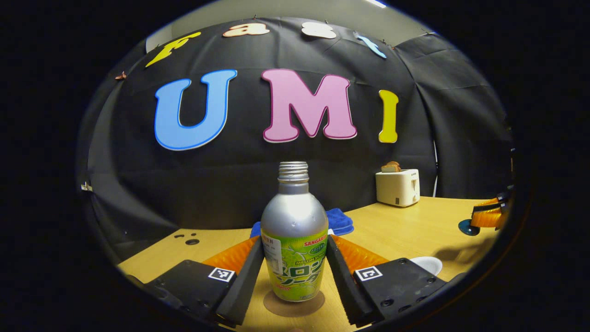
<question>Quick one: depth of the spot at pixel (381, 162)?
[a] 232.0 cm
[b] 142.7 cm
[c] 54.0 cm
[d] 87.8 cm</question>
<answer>c</answer>
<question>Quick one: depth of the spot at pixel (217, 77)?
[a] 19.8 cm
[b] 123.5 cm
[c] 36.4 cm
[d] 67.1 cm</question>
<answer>c</answer>
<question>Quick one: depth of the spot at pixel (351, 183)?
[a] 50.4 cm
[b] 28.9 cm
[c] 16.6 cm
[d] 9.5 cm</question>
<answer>a</answer>
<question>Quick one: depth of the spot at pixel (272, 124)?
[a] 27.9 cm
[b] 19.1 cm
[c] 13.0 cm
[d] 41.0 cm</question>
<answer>d</answer>
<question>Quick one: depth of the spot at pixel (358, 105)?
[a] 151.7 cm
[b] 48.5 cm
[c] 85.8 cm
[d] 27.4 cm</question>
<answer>b</answer>
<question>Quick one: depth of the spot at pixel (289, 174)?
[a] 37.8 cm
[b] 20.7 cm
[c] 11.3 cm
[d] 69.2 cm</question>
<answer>c</answer>
